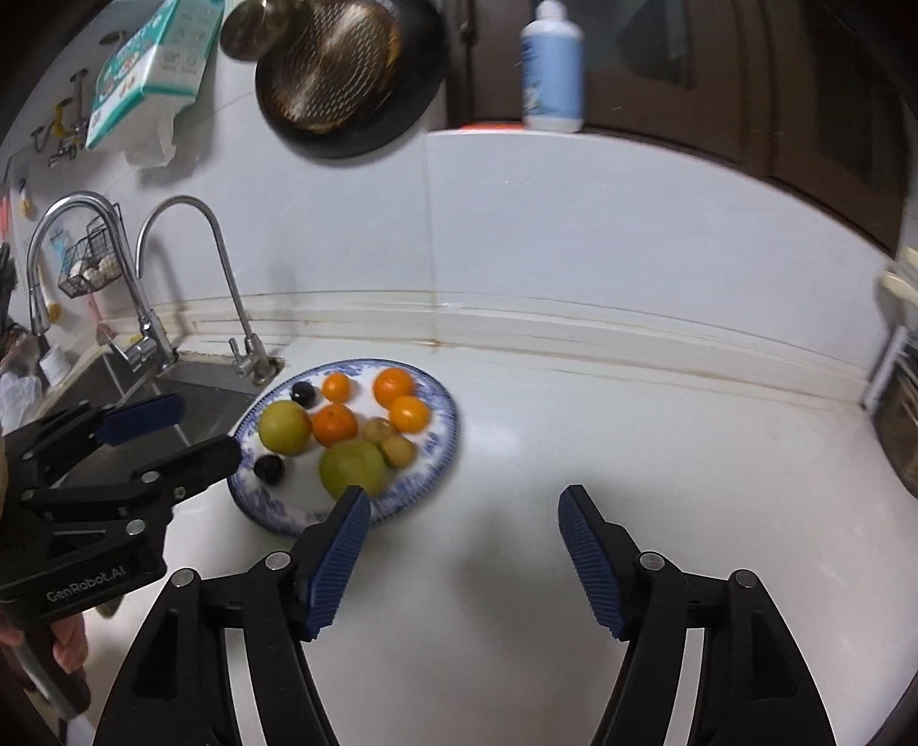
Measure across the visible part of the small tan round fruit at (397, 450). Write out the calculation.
Physical span: about 2.7 cm
Opposite edges: (386, 439), (410, 463)
Span in pixels = sqrt((410 - 386)^2 + (463 - 439)^2) = 34 px
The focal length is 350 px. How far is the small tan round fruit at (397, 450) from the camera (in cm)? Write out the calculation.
Depth = focal length * physical span / span in pixels = 350 * 2.7 / 34 = 27.8 cm
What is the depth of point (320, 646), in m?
0.165
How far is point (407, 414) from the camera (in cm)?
29.4
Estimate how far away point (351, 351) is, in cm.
42.1
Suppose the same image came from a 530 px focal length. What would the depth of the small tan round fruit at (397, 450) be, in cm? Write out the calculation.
Depth = focal length * physical span / span in pixels = 530 * 2.7 / 34 = 42.1 cm
